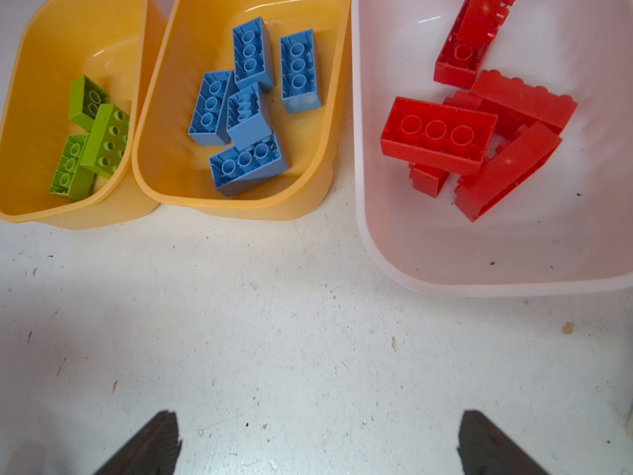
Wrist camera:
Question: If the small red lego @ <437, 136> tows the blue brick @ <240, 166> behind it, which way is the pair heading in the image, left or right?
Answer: right

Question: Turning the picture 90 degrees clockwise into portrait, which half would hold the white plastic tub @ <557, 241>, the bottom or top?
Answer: bottom

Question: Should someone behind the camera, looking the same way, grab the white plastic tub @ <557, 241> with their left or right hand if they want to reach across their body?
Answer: left

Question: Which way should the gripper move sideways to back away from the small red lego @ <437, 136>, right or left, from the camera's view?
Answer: left

